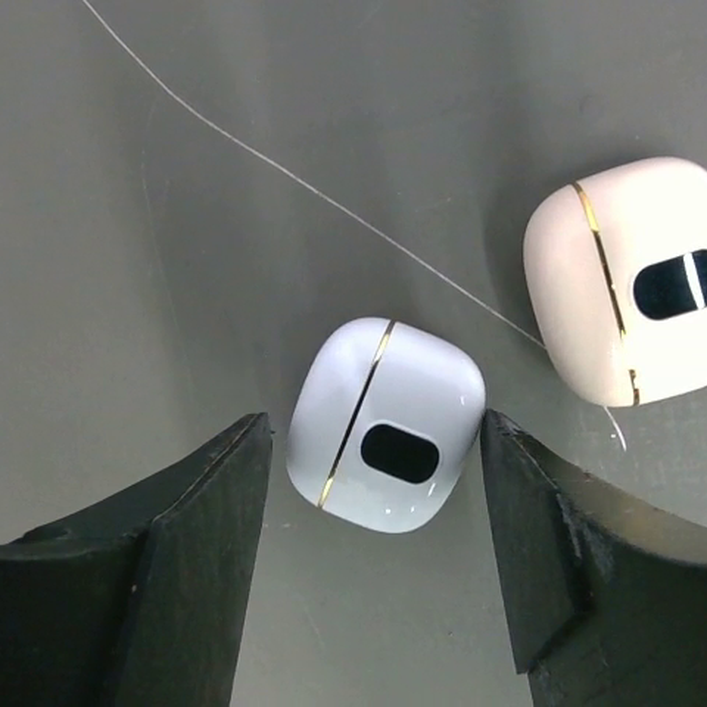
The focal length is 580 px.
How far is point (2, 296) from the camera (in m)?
0.173
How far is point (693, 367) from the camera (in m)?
0.126
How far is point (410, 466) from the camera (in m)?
0.139
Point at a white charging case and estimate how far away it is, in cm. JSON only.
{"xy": [394, 398], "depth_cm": 13.6}
